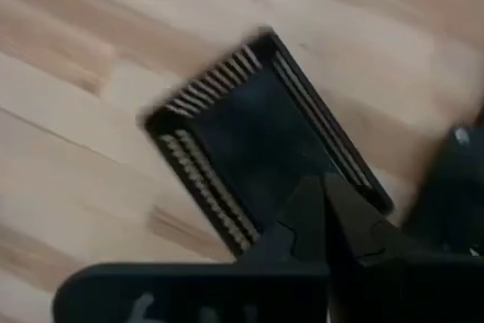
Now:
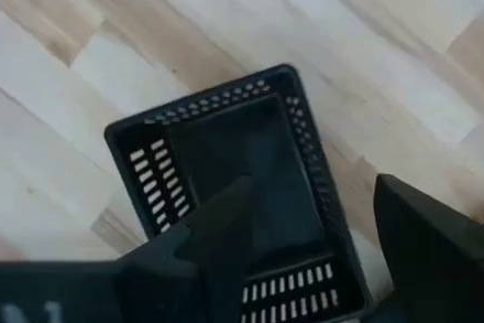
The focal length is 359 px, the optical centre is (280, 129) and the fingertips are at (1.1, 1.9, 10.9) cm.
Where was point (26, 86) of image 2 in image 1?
[68, 122]
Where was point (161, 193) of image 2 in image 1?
[199, 172]
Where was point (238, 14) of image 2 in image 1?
[222, 17]
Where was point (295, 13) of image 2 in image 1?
[265, 2]
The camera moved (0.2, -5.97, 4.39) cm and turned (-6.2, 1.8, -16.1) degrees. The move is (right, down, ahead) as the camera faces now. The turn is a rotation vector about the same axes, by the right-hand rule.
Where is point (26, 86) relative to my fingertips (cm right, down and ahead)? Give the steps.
Match in image 1: (68, 122)
Lens distortion: small
Corrected for the turn = (68, 122) rotated by (6.2, -1.8, 16.1) degrees = (65, 20)
Parallax in y = 20 - 86 = -66 px
Pixels from centre = 20 - 129 = -109 px
Depth = (focal length * move down - pixels from centre * move ahead) / parallax = (359 * (-5.97) - (-109) * 4.39) / (-66) = (-2143.23 - (-478.51)) / (-66) = -1664.72 / (-66) = 25.2 cm
Right of the camera: about -18.0 cm
Down from the camera: about -3.1 cm
From the fingertips = (right, down, depth) - fingertips = (-18.0, -3.1, 25.2) - (1.1, 1.9, 10.9) = (-19.1, -5.0, 14.3) cm
Between the fingers? no
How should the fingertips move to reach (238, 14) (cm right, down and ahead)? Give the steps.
Match in image 1: (222, 17)
Lens distortion: small
Corrected for the turn = (222, 17) rotated by (6.2, -1.8, 16.1) degrees = (248, -42)
Parallax in y = -42 - 14 = -56 px
Pixels from centre = -42 - 129 = -171 px
Depth = (focal length * move down - pixels from centre * move ahead) / parallax = (359 * (-5.97) - (-171) * 4.39) / (-56) = (-2143.23 - (-750.69)) / (-56) = -1392.54 / (-56) = 24.9 cm
Right of the camera = (x - centre x) * depth / focal length = (238 - 280) * 24.9 / 359 = -2.9 cm
Down from the camera = (y - centre y) * depth / focal length = (14 - 129) * 24.9 / 359 = -8.0 cm
From the fingertips = (right, down, depth) - fingertips = (-2.9, -8.0, 24.9) - (1.1, 1.9, 10.9) = (-4.0, -9.9, 14.0) cm
Between the fingers? no
